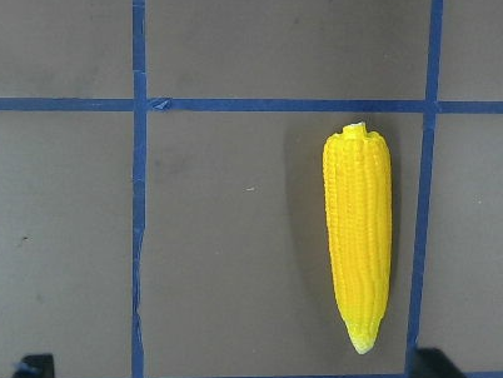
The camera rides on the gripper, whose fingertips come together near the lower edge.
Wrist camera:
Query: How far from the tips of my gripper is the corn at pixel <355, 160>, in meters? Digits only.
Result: 0.299
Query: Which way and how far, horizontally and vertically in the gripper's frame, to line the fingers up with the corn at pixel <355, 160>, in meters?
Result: 0.112 right; 0.026 up
